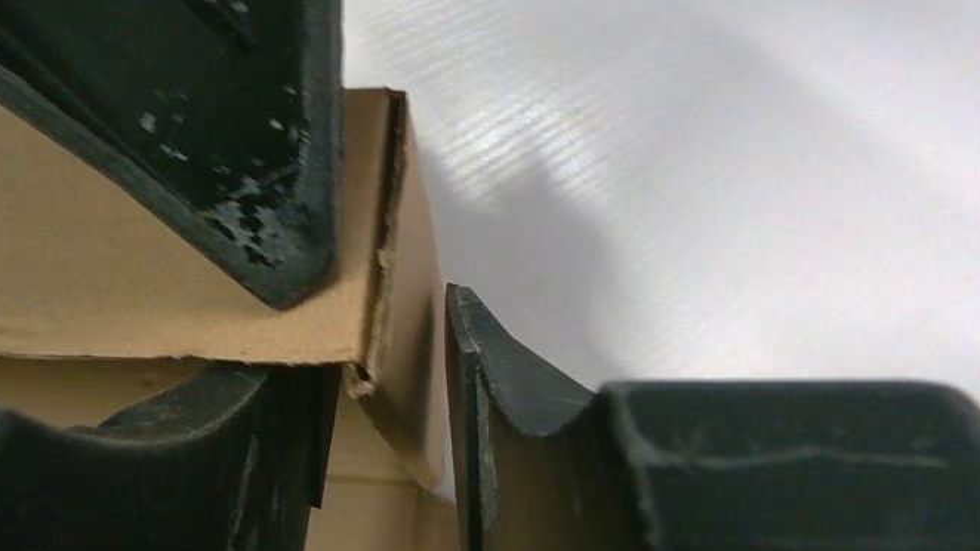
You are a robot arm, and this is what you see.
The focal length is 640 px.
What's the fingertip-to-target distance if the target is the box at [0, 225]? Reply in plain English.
From the fingertips, the distance to the box at [0, 225] comes to 7.9cm.
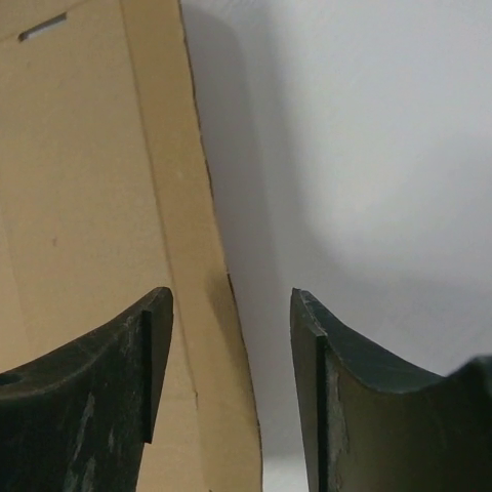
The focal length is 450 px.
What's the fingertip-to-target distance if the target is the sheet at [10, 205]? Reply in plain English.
From the fingertips, the distance to the sheet at [10, 205] comes to 14.0cm.
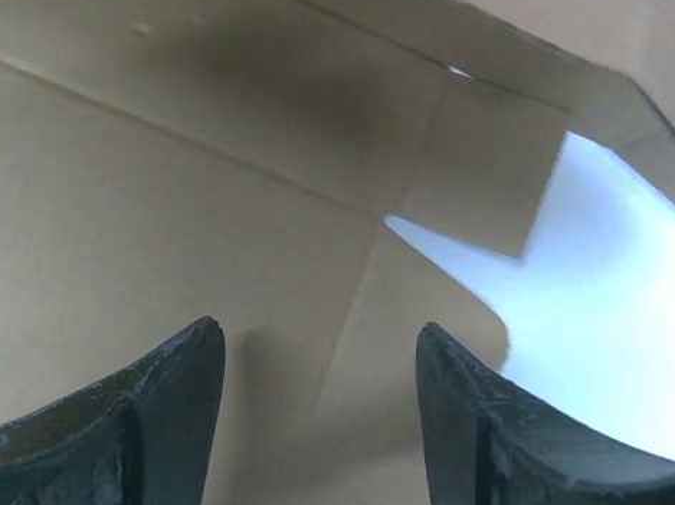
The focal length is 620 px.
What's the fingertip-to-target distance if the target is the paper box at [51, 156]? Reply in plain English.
From the fingertips, the distance to the paper box at [51, 156] comes to 8.4cm.
